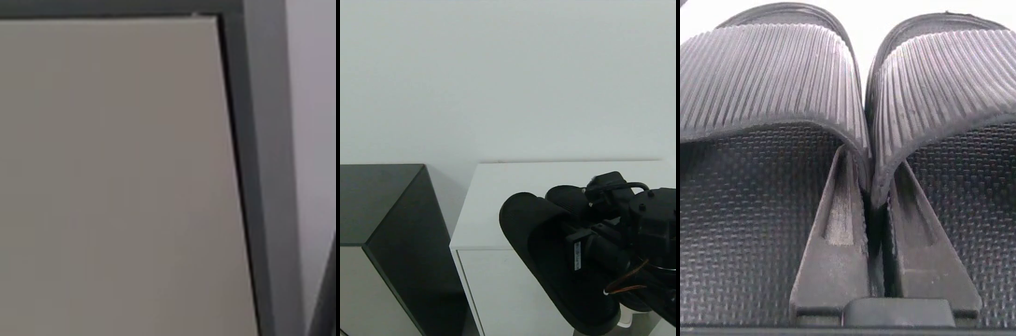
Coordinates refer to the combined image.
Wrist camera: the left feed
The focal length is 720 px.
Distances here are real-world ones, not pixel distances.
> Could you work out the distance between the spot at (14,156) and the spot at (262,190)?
13.1 cm.
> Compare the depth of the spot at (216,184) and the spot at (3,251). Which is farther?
The spot at (3,251).
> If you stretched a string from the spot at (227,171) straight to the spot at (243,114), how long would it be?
4.0 cm.
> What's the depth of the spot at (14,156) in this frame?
40.6 cm.
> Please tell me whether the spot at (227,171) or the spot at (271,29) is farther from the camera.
The spot at (271,29).
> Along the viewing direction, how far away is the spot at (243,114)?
35.9 cm.
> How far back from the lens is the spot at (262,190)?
39.4 cm.
